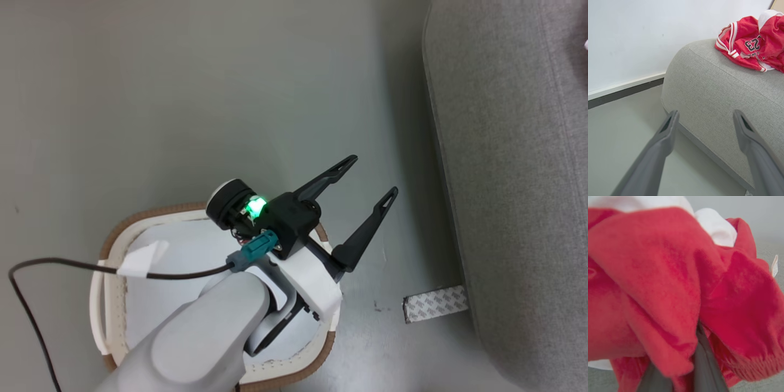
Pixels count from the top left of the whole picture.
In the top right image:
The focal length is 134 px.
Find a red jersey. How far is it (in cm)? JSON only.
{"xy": [757, 45], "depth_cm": 31.1}
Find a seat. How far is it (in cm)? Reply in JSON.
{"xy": [773, 108], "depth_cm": 27.7}
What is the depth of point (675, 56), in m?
0.38
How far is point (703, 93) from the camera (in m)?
0.33
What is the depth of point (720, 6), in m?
0.72
